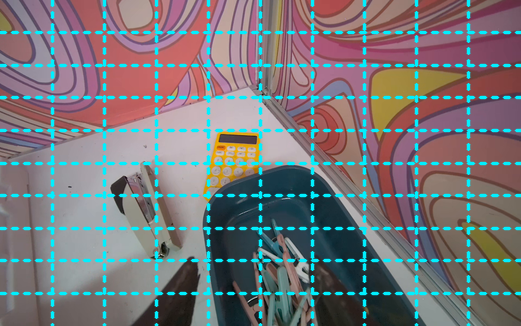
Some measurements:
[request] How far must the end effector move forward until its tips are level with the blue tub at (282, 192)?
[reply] Roughly 17.3 centimetres
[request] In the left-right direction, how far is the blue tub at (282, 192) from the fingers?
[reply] 4.6 centimetres to the right
